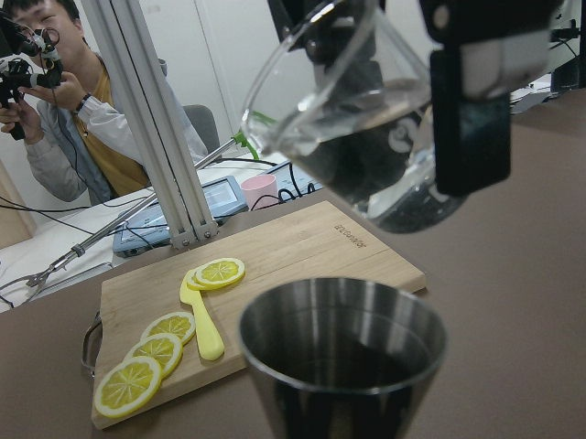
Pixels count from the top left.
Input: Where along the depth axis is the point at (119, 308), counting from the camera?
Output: Depth: 490 millimetres.
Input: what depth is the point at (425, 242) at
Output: Looks like 505 millimetres.
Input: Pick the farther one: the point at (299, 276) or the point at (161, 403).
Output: It would be the point at (299, 276).
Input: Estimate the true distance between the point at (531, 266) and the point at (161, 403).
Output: My estimate is 374 millimetres.
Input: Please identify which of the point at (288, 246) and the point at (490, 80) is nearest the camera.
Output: the point at (490, 80)
